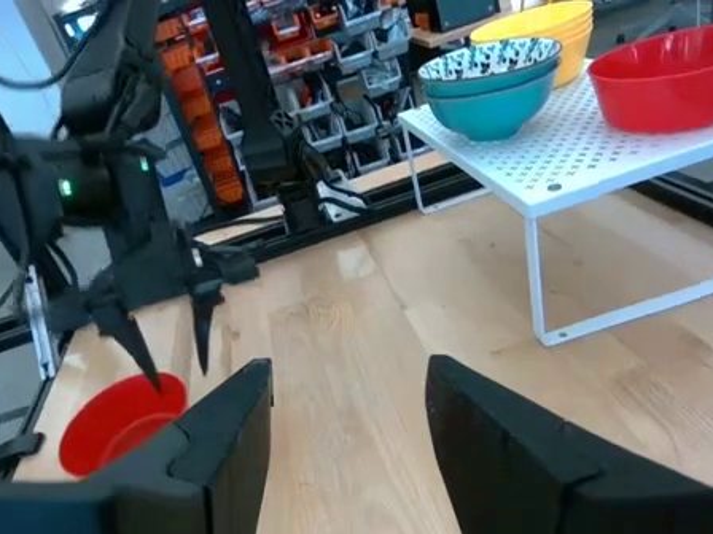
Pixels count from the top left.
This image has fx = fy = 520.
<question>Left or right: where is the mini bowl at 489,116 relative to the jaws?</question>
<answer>Right.</answer>
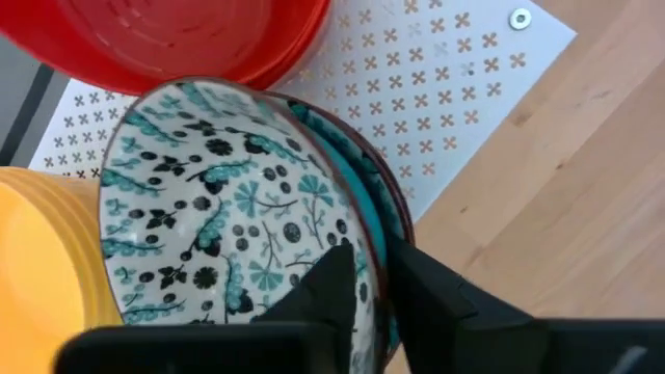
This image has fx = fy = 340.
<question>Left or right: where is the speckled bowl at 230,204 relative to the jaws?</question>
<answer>Left.</answer>
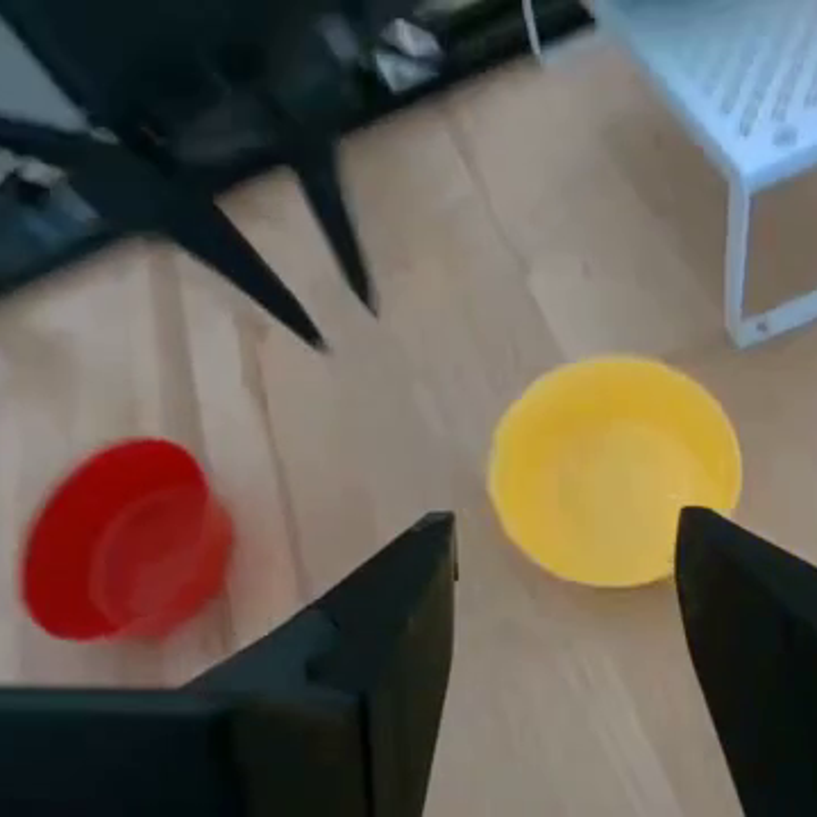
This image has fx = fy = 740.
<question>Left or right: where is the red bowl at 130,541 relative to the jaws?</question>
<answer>Left.</answer>
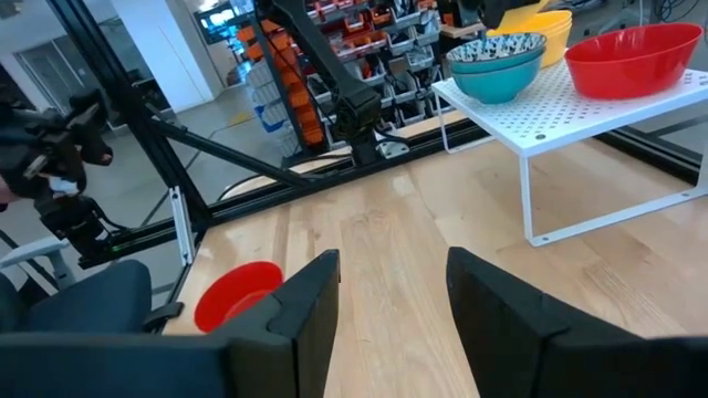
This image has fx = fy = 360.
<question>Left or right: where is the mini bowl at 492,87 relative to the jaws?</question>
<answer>Right.</answer>
